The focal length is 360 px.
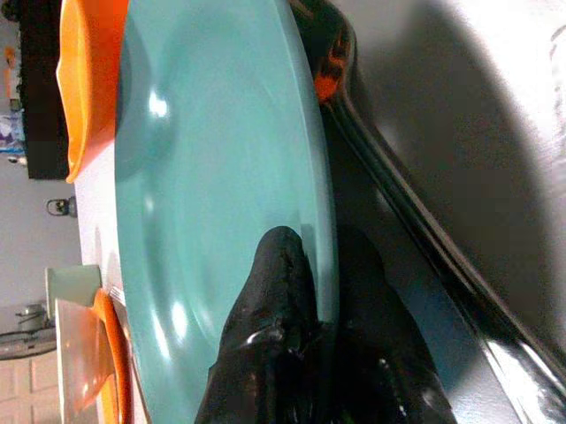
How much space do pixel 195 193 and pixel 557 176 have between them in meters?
0.146

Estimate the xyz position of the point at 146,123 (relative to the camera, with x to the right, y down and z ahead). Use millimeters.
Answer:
(-78, -49, 203)

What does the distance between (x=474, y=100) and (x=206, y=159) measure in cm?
11.2

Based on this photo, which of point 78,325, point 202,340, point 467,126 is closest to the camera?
point 467,126

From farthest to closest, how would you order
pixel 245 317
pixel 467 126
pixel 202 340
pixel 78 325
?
1. pixel 78 325
2. pixel 202 340
3. pixel 467 126
4. pixel 245 317

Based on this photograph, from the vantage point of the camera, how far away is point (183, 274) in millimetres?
204

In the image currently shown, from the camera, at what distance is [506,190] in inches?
3.09

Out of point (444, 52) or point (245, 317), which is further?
point (444, 52)

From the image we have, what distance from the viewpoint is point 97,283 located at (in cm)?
58.0

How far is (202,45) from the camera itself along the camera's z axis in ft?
0.464

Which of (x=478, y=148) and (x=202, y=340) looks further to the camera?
(x=202, y=340)

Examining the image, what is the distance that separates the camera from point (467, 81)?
0.084 metres

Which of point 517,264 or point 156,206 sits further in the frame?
point 156,206

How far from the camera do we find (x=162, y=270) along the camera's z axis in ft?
0.718

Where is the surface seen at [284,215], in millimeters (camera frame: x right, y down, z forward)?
(1, 2, 110)

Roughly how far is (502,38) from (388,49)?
0.029 meters

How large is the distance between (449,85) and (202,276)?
0.145 meters

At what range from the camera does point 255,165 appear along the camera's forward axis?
0.408ft

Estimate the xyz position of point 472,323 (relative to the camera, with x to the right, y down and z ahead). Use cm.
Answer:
(4.3, 2.6, 8.0)

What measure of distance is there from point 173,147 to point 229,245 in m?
0.075

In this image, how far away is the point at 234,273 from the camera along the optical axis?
0.487 ft

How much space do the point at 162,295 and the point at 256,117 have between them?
144 millimetres

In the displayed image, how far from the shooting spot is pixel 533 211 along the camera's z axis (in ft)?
0.244
